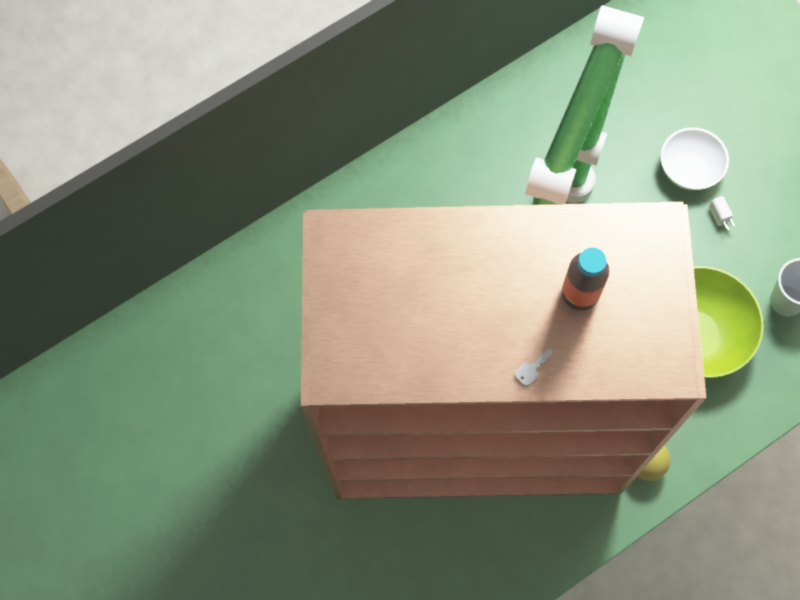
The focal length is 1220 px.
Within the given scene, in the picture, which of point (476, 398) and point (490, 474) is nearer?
point (476, 398)

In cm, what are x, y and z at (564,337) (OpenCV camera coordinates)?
(19.1, 4.4, 141.1)

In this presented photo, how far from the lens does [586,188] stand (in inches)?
83.07

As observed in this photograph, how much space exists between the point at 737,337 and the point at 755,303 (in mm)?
69

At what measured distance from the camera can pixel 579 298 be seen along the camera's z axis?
1.384 metres

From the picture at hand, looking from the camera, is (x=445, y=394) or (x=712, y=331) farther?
(x=712, y=331)

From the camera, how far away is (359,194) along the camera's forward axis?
215.1 cm

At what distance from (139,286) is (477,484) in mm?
664

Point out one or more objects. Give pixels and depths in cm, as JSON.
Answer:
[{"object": "bowl", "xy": [694, 158], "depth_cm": 215.9}, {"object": "bottle", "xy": [585, 279], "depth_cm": 134.2}]

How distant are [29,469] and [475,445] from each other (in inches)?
30.93

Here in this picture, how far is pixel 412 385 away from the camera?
4.576ft

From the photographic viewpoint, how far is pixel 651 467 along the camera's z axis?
6.304ft

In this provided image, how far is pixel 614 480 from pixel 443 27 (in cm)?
78.2

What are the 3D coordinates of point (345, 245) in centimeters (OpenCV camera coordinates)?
(-6.5, -6.5, 145.3)

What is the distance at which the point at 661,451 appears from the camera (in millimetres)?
1929

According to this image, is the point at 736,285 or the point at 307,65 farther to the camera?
the point at 736,285

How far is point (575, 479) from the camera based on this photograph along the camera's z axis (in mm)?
1971

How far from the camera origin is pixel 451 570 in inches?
76.17
